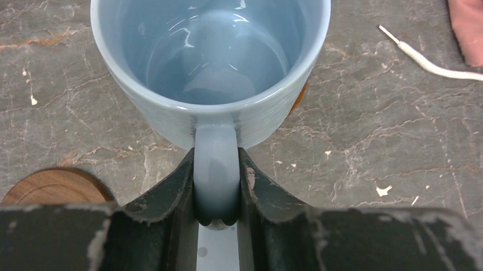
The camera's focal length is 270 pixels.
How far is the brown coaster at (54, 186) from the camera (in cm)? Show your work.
Actual size ≈ 6.4 cm
Edge pixels: (13, 187), (102, 184)
Size in pixels = √((102 - 13)² + (187 - 184)²) = 89 px
Depth = focal length × actual size / size in pixels = 270 × 6.4 / 89 = 19.4 cm
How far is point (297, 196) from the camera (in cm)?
19.2
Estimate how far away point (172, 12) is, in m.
0.149
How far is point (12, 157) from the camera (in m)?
0.203
